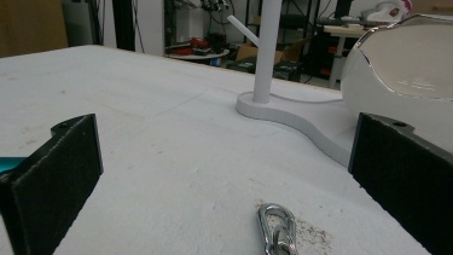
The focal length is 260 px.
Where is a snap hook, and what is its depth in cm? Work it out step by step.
Position in the image: (276, 229)
Opposite edges: (261, 232), (295, 229)
Apparent span = √((295 - 261)² + (232 - 229)²) = 34 px
Physical span ≈ 2.1 cm
Depth = focal length · physical span / apparent span = 260 · 2.1 / 34 = 16.1 cm
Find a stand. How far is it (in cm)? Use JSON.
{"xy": [269, 47], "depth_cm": 29.7}
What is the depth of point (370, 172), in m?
0.083
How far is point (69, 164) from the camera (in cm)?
7.2
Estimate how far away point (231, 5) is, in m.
3.163
